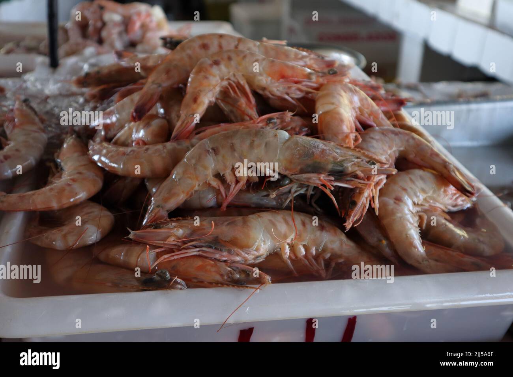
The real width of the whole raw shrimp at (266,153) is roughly 3.1 cm.
